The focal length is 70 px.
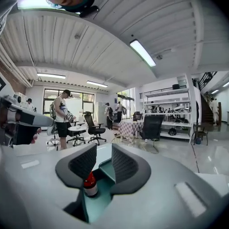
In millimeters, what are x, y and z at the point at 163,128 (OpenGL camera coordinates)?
(2380, -689, -2975)

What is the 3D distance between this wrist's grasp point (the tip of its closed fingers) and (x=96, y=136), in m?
2.37

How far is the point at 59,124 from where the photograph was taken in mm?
1244

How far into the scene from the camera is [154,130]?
1.58m

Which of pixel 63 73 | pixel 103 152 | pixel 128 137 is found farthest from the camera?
pixel 63 73

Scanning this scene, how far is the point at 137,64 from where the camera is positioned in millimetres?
2193

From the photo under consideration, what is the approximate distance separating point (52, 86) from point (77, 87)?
165.9 centimetres

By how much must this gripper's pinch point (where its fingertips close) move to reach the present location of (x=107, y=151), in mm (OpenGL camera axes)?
(-21, -215, -335)

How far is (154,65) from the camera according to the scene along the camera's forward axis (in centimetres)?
170.8

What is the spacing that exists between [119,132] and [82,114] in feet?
9.80

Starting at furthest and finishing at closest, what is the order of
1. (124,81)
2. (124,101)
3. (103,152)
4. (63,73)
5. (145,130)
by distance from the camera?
(124,101) → (124,81) → (63,73) → (145,130) → (103,152)

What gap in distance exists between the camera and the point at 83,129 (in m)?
1.52

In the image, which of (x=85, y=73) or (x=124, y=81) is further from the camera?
(x=124, y=81)

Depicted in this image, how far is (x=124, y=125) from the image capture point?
2219 millimetres

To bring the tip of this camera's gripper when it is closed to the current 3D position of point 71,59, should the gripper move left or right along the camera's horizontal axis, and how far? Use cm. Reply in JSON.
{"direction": "left", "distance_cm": 141.7}

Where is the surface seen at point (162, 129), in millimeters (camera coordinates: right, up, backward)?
(2314, -739, -2919)

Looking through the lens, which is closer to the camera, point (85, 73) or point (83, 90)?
point (85, 73)

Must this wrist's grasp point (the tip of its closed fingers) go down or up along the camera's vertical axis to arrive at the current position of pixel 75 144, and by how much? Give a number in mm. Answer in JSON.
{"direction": "down", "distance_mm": 960}

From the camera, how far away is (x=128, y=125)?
201.9 centimetres

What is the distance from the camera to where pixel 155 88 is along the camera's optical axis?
600.2 centimetres

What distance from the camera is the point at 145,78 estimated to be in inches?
128.97

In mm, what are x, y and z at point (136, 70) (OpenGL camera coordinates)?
(991, 1895, -2590)

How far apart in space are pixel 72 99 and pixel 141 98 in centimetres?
556.5

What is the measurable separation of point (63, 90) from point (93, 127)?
3.63 meters

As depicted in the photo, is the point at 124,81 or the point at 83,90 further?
the point at 83,90

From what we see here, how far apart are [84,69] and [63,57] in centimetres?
100.0

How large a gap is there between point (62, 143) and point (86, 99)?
3.76m
